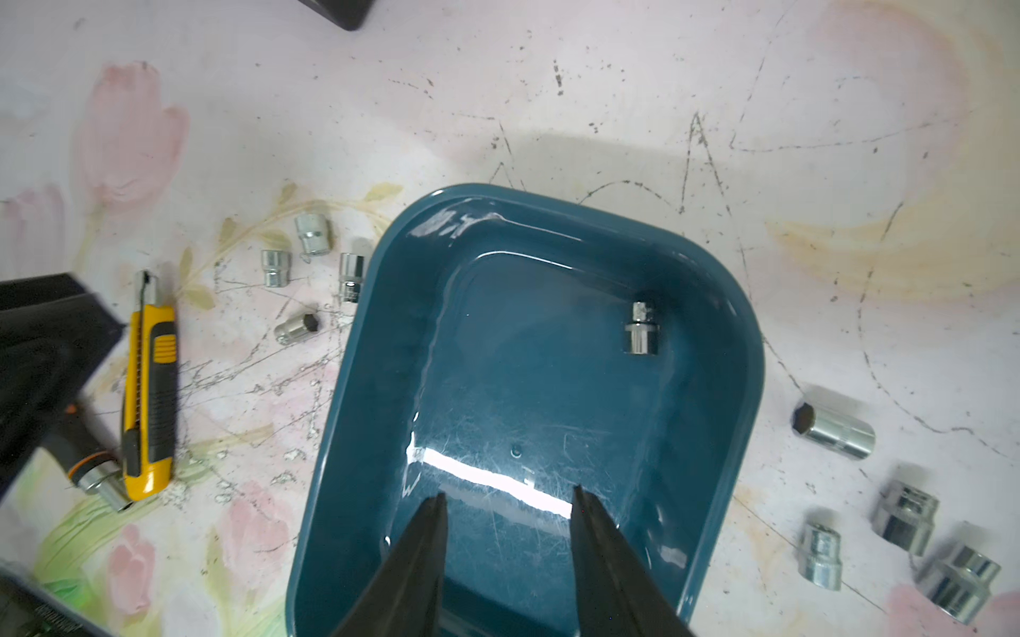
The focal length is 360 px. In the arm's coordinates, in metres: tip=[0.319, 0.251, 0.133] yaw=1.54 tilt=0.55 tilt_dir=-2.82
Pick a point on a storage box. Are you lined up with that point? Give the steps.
Storage box: pixel (524, 386)
Going straight down, the gripper lands at: (547, 416)
Gap right in the image ≈ -0.013 m
Gap up in the image ≈ 0.016 m
Image right, in the arm's axes = (cos(yaw), sin(yaw)) = (cos(1.54), sin(1.54)) = (0.031, 1.000)
Image up, in the arm's axes = (-sin(yaw), cos(yaw)) = (-1.000, 0.031)
Move = gap right × image right + gap up × image up = -0.013 × (0.031, 1.000) + 0.016 × (-1.000, 0.031) = (-0.016, -0.013) m
Target = tip + move = (0.319, 0.251) + (-0.016, -0.013) = (0.303, 0.238) m
Length of the move = √((-0.016)² + (-0.013)²) = 0.021 m
Lined up (within 0.02 m)? 0.021 ≥ 0.02, so no
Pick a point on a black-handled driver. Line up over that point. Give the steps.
Black-handled driver: pixel (93, 469)
Going straight down, the gripper lands at: (547, 416)
Gap right in the image ≈ -0.344 m
Gap up in the image ≈ -0.057 m
Image right, in the arm's axes = (cos(yaw), sin(yaw)) = (cos(1.54), sin(1.54)) = (0.031, 1.000)
Image up, in the arm's axes = (-sin(yaw), cos(yaw)) = (-1.000, 0.031)
Move = gap right × image right + gap up × image up = -0.344 × (0.031, 1.000) + (-0.057) × (-1.000, 0.031) = (0.046, -0.346) m
Target = tip + move = (0.319, 0.251) + (0.046, -0.346) = (0.365, -0.095) m
Length of the move = √(0.046² + (-0.346)²) = 0.349 m
Lined up to begin with (within 0.02 m)? 0.349 ≥ 0.02, so no
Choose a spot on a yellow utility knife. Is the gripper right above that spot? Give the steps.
Yellow utility knife: pixel (150, 386)
Going straight down, the gripper lands at: (547, 416)
Gap right in the image ≈ -0.286 m
Gap up in the image ≈ 0.005 m
Image right, in the arm's axes = (cos(yaw), sin(yaw)) = (cos(1.54), sin(1.54)) = (0.031, 1.000)
Image up, in the arm's axes = (-sin(yaw), cos(yaw)) = (-1.000, 0.031)
Move = gap right × image right + gap up × image up = -0.286 × (0.031, 1.000) + 0.005 × (-1.000, 0.031) = (-0.014, -0.286) m
Target = tip + move = (0.319, 0.251) + (-0.014, -0.286) = (0.305, -0.035) m
Length of the move = √((-0.014)² + (-0.286)²) = 0.286 m
Lined up (within 0.02 m)? 0.286 ≥ 0.02, so no
